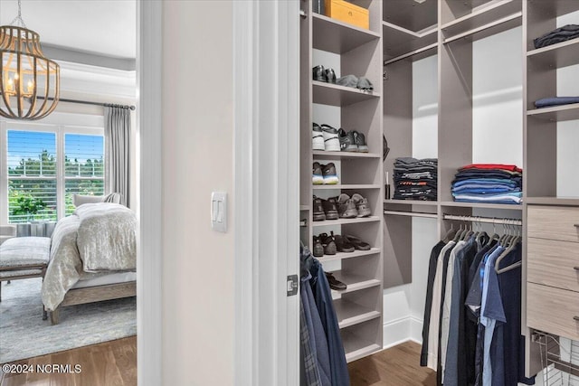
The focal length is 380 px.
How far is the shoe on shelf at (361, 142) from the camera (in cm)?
230.8
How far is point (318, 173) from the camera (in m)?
2.188
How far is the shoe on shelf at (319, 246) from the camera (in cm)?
214.1
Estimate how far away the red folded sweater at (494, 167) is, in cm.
203.7
